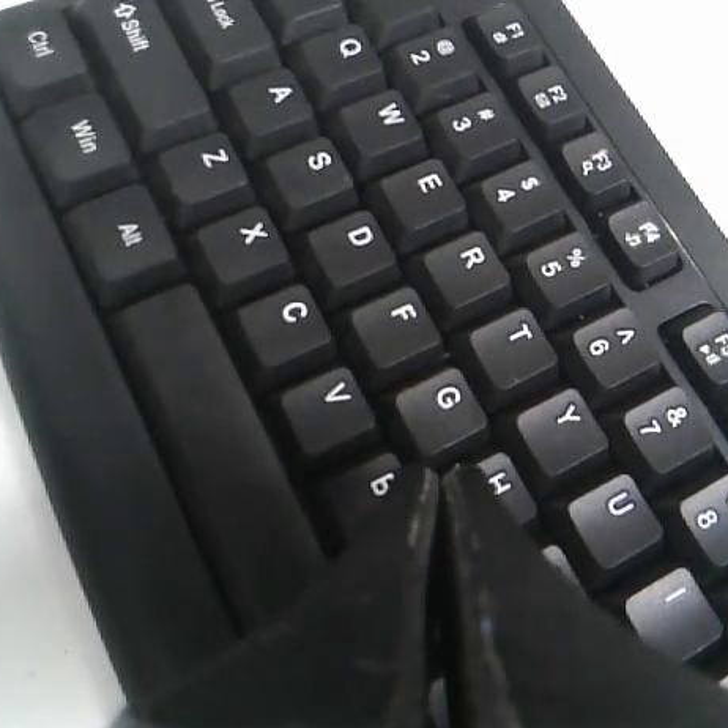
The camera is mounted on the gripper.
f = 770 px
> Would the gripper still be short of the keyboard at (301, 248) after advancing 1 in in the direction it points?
Yes
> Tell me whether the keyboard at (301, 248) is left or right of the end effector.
Left
